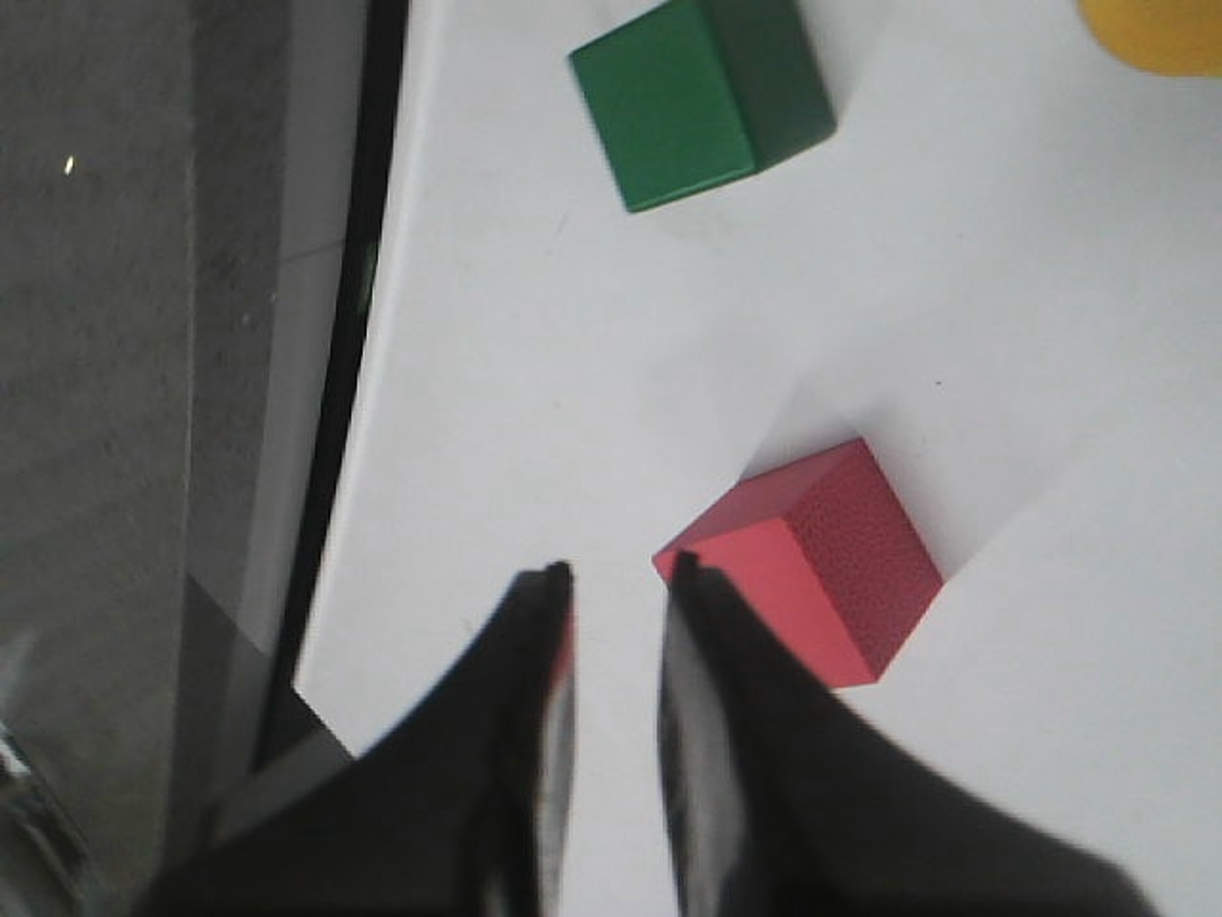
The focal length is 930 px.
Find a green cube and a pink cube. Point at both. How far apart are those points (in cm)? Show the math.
Green cube: pixel (707, 94), depth ≈ 24.7 cm
Pink cube: pixel (816, 543), depth ≈ 28.5 cm
Gap across the image ≈ 12.9 cm
Depth gap = 28.5 - 24.7 = 3.8 cm
Straight-line distance = sqrt(gap across the image^2 + depth gap^2) = sqrt(12.9^2 + 3.8^2) = 13.4 cm
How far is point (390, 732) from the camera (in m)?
0.079
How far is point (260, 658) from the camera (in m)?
0.697
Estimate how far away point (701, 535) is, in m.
0.310
